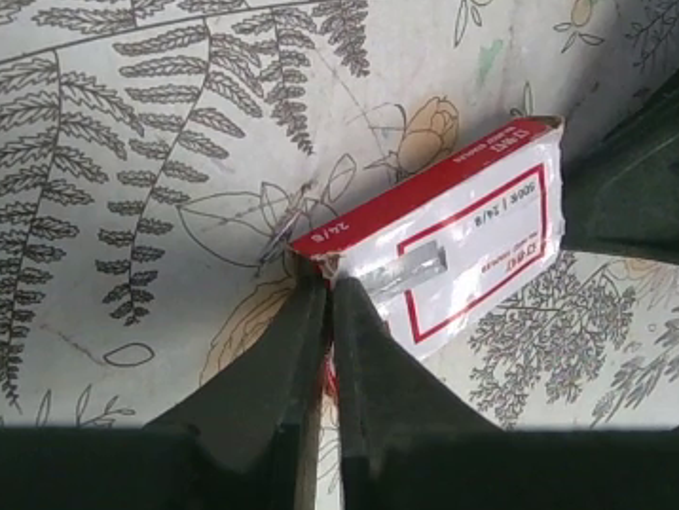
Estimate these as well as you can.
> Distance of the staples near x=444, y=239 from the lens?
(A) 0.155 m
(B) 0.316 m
(A) 0.155 m
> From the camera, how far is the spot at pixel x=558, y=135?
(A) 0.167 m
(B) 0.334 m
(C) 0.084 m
(A) 0.167 m
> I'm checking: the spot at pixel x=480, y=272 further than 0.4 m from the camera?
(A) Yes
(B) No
(B) No
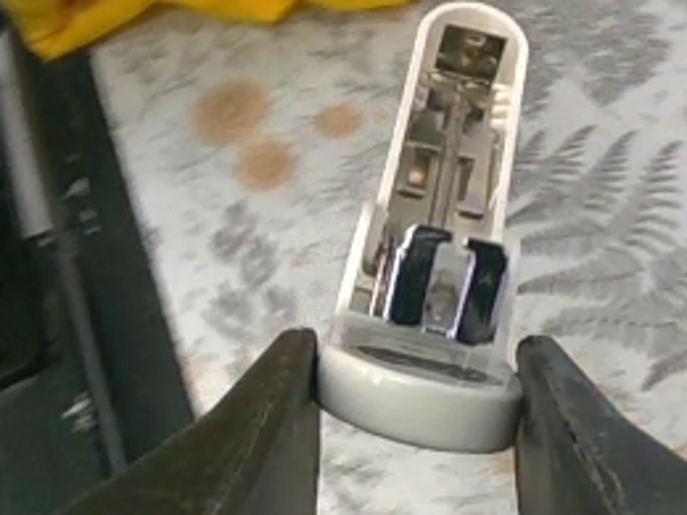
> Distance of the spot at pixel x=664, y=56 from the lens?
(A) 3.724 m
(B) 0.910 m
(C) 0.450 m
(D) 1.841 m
(C) 0.450 m
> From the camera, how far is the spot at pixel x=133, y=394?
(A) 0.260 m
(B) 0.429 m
(B) 0.429 m
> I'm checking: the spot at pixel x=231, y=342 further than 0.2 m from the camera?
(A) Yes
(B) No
(A) Yes
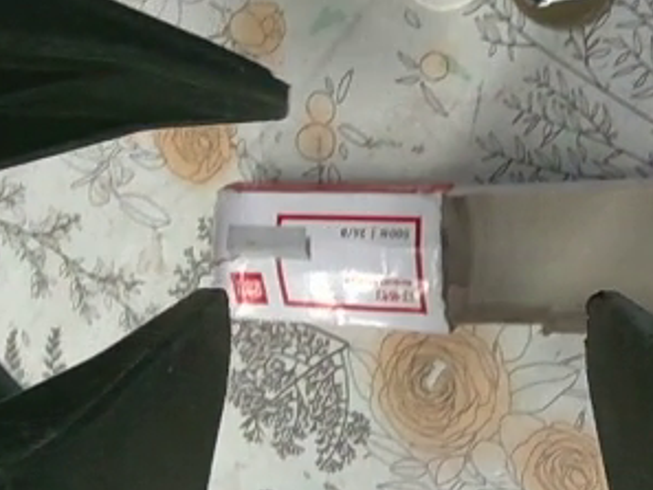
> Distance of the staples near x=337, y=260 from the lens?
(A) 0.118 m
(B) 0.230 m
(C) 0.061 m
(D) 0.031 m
(B) 0.230 m
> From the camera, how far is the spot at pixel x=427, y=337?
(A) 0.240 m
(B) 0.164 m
(A) 0.240 m
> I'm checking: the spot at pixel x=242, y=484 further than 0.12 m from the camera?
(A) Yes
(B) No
(A) Yes
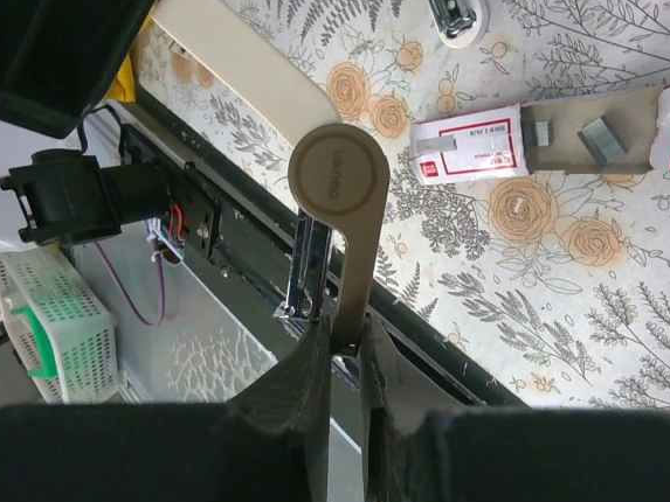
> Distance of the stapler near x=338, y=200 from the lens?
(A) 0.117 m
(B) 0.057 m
(A) 0.117 m
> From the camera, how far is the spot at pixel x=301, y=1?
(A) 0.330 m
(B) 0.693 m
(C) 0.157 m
(A) 0.330 m
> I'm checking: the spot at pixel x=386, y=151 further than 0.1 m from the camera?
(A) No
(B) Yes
(B) Yes
